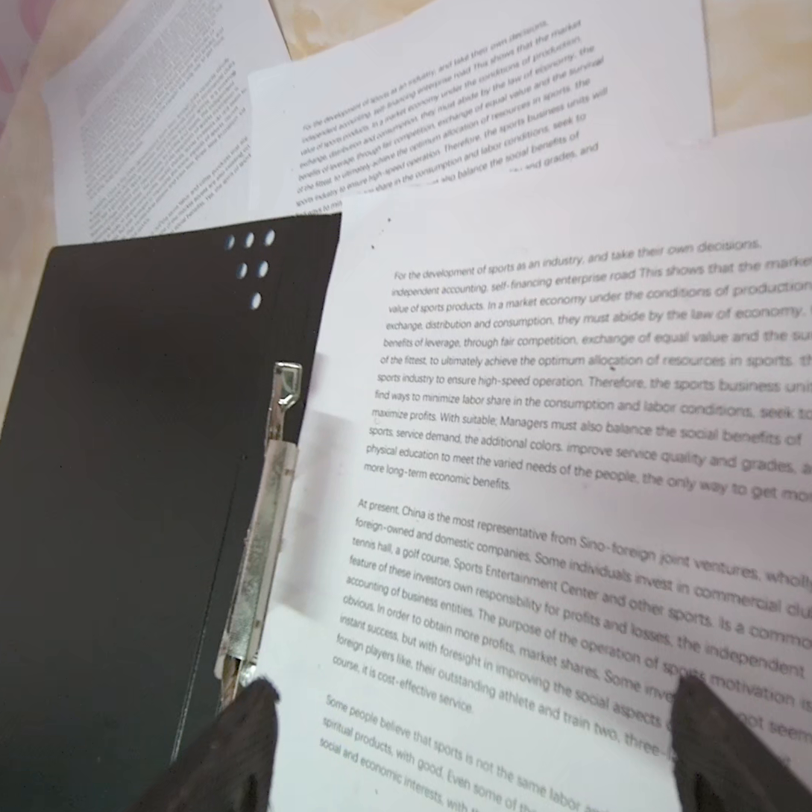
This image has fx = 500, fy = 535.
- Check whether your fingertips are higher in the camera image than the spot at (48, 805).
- yep
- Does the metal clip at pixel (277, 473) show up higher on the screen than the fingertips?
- yep
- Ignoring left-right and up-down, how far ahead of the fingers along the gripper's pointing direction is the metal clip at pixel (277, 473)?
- 3.5 in
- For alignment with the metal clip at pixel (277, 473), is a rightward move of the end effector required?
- nope
